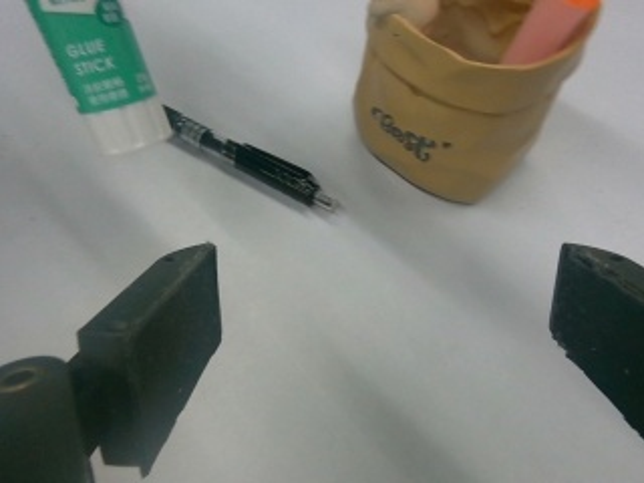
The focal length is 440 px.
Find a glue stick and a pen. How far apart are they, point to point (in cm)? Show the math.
Glue stick: at (83, 25), depth ≈ 12.0 cm
Pen: at (278, 174), depth ≈ 20.0 cm
Difference across the image ≈ 5.1 cm
Depth difference = 20.0 - 12.0 = 8.0 cm
Total distance = √(difference across the image² + depth difference²) = √(5.1² + 8.0²) = 9.5 cm
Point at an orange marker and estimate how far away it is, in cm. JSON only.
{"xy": [558, 23], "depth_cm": 12.7}
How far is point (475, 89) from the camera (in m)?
0.141
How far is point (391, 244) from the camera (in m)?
0.190
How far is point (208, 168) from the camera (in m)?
0.214
